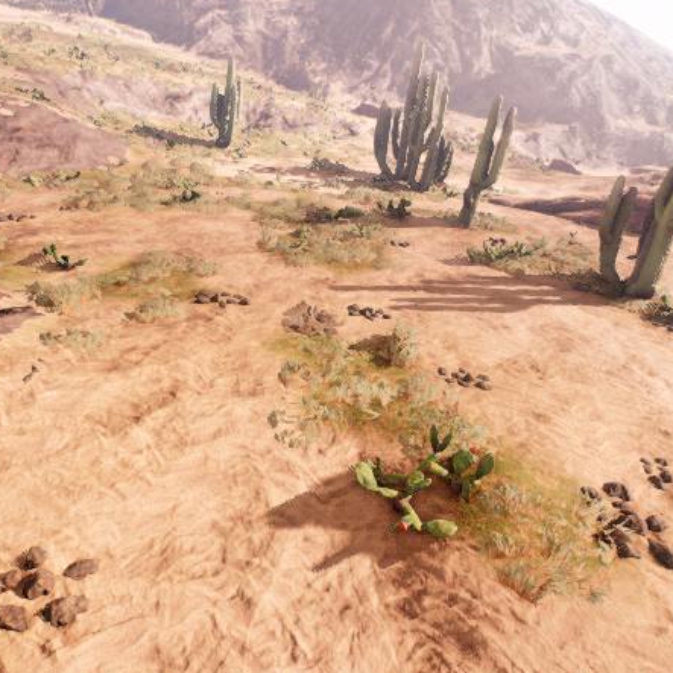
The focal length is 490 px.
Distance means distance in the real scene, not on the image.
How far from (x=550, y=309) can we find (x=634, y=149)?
142ft

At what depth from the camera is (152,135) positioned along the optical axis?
23.9m

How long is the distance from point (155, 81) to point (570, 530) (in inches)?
1307

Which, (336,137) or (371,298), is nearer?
(371,298)

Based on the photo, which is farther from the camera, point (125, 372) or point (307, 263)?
point (307, 263)

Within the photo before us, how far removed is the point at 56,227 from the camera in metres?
9.96

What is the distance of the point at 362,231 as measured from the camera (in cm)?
1192

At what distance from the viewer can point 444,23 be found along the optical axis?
5132 centimetres

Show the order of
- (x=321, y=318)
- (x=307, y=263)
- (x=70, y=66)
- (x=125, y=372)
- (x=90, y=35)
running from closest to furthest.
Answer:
(x=125, y=372) → (x=321, y=318) → (x=307, y=263) → (x=70, y=66) → (x=90, y=35)

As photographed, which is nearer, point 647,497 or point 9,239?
point 647,497

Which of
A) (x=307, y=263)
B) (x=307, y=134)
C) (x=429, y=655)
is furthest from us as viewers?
(x=307, y=134)

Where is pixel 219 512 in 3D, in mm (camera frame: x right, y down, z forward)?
(-926, 1375, 3762)

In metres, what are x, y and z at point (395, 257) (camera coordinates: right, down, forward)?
(1.29, -1.79, 11.08)

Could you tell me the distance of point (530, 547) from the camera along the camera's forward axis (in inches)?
154

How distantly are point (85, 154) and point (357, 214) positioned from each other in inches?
378

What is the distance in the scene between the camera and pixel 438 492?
14.2 feet

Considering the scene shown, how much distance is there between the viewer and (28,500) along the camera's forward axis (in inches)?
138

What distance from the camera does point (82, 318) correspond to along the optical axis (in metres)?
6.18

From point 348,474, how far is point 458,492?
951 millimetres

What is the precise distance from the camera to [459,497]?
4.32m

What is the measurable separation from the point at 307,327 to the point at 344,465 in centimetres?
262

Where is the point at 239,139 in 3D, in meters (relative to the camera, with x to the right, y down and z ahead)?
(-5.82, -11.68, 28.14)

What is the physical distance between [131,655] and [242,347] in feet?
12.8
